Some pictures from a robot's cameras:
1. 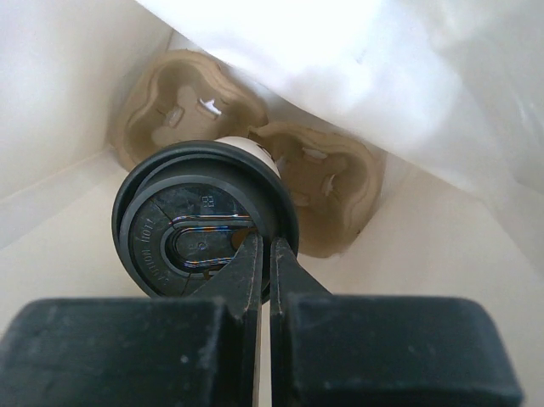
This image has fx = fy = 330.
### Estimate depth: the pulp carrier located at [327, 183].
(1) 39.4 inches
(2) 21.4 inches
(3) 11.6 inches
3

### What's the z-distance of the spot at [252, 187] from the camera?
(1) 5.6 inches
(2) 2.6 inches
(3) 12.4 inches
1

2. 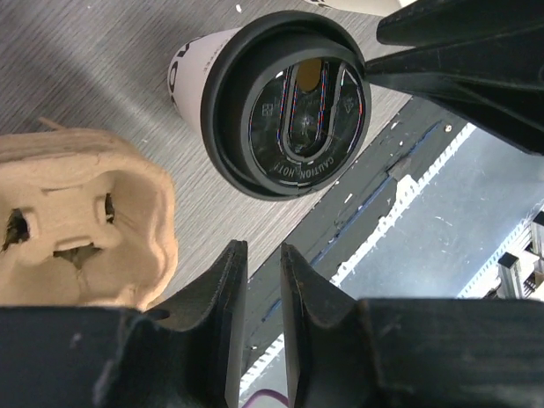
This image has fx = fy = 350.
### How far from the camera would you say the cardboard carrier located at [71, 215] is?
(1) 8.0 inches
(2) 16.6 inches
1

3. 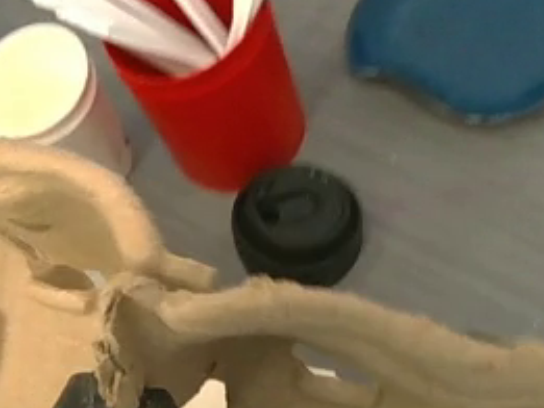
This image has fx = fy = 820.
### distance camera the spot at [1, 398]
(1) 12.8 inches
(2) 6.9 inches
2

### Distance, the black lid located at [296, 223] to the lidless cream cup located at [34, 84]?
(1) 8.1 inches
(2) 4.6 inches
1

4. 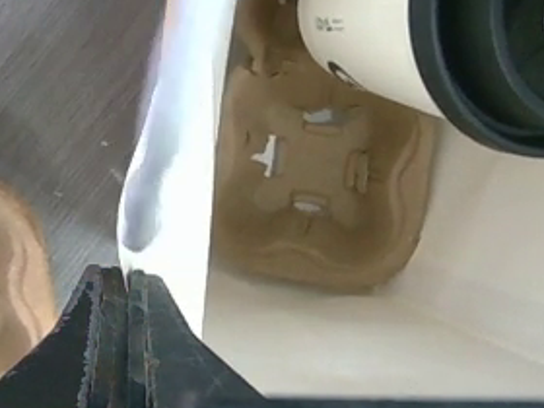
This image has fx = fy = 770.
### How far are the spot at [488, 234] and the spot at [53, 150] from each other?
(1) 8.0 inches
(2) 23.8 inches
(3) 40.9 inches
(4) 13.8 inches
1

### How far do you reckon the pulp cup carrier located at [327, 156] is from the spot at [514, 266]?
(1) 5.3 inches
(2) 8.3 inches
1

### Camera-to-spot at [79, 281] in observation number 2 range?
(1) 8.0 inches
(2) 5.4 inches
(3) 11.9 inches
1

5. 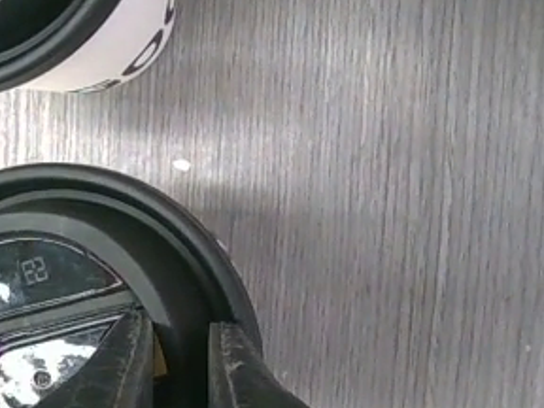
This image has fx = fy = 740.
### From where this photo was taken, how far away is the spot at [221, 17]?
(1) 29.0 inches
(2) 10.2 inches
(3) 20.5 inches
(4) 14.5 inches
2

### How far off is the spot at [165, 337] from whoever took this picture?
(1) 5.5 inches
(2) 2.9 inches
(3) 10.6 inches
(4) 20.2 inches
1

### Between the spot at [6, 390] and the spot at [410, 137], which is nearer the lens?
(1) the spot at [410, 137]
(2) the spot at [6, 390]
2

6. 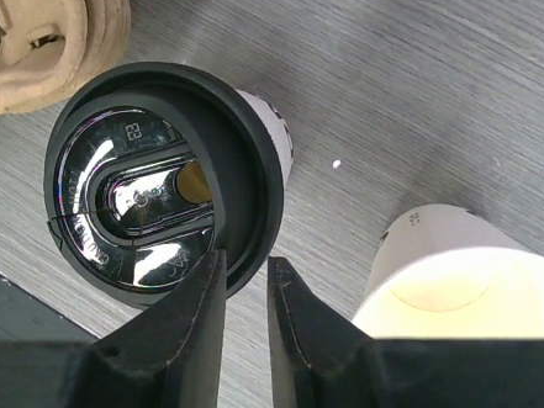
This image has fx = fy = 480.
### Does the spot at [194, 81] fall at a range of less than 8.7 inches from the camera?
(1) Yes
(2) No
1

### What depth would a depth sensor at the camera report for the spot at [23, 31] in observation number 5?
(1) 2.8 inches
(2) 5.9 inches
2

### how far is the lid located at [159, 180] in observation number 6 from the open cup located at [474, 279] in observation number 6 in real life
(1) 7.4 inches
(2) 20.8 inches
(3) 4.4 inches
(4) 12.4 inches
1

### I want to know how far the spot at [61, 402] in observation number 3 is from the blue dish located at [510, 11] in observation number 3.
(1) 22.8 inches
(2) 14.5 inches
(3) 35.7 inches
1

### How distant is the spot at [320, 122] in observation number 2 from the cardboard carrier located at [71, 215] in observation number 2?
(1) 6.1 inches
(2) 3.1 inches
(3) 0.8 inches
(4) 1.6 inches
1

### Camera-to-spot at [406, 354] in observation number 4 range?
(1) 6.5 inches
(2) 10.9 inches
2

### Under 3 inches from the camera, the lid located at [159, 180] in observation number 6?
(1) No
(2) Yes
1

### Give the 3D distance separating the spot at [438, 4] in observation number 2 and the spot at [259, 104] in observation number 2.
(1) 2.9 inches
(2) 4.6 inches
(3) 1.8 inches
1

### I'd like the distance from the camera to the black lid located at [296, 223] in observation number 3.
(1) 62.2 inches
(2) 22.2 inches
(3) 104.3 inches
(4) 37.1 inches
2

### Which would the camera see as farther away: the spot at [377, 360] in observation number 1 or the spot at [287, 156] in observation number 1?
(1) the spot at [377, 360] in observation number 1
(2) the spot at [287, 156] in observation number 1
2

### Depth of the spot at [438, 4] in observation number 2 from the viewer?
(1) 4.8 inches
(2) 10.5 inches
1

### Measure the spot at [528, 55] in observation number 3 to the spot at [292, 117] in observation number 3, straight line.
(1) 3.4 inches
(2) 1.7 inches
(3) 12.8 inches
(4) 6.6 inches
4

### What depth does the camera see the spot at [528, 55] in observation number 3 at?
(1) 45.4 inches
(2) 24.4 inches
2

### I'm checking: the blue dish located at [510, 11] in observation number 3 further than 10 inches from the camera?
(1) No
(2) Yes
2

